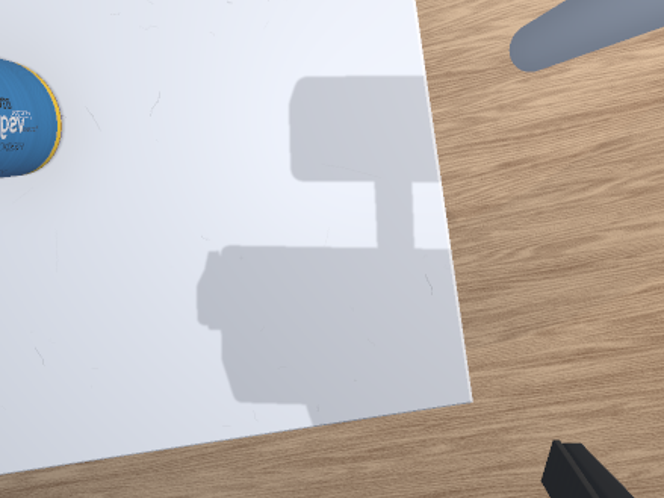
Tell me how much farther the gripper must advance to line up with pixel (310,34). No need to be exact.
Answer:
~27 centimetres
Along the gripper's pointing direction, would pixel (195,90) lie beyond a 10 centimetres advance? Reply YES or NO.
Answer:
YES
Left or right: which way must the jaws travel to line up with pixel (310,34)?
Answer:
right
hand lined up w/ pixel (195,90) to within 3 centimetres? Reply YES or NO.
Answer:
NO
Using the camera on my hand, how far up or down is pixel (310,34) from where I point? No need to be exact.
Answer:
6 centimetres up
